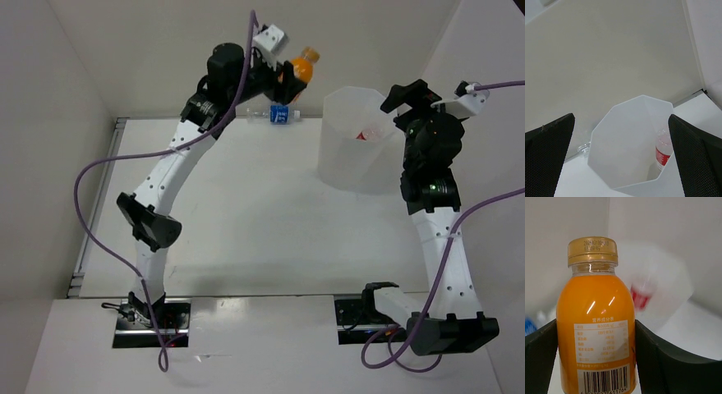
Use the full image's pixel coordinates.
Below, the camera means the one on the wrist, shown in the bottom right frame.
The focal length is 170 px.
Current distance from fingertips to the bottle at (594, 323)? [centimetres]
4.2
